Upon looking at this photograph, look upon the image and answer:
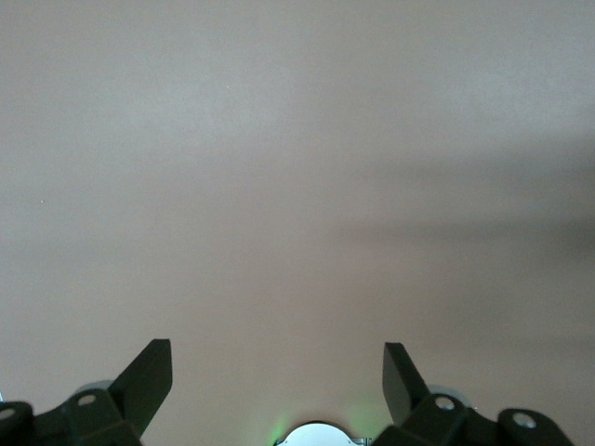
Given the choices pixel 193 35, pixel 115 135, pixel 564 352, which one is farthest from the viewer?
pixel 564 352

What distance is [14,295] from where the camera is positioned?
0.67m

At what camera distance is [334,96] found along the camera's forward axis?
56.1 cm

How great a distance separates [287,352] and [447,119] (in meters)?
0.49

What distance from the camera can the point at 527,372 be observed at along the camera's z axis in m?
0.65

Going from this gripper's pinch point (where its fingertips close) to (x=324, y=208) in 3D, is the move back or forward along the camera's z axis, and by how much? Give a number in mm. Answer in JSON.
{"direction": "forward", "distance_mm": 439}

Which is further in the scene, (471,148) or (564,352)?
(564,352)

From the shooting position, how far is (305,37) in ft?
1.78

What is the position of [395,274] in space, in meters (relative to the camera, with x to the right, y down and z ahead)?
(0.165, 0.083, 0.625)

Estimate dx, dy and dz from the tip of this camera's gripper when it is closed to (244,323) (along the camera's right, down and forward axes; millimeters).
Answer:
(-93, 115, 497)

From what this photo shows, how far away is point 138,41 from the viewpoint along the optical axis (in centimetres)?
55.6

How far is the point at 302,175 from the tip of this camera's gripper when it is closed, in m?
0.45

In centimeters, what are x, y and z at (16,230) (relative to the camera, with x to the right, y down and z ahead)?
(-50.9, 0.7, 64.0)

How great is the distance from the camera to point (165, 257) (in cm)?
63.8

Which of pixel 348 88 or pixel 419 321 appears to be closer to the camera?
pixel 348 88

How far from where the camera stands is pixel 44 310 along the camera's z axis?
675 mm

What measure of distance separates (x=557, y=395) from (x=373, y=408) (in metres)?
0.34

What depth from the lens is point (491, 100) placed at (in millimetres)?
552

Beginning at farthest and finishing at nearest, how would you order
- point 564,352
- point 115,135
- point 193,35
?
1. point 564,352
2. point 115,135
3. point 193,35

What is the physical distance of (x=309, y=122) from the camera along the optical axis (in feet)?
1.88

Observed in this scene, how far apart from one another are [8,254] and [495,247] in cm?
86.3

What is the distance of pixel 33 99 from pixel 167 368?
0.64 m

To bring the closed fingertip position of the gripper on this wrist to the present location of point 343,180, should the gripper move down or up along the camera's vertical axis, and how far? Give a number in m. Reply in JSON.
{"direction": "up", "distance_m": 0.138}

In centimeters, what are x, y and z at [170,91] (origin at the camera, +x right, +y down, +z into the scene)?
(-20.7, -21.6, 57.1)

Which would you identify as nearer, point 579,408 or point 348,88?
point 348,88

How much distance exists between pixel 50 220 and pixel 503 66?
0.79 metres

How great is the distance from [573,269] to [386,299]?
0.32m
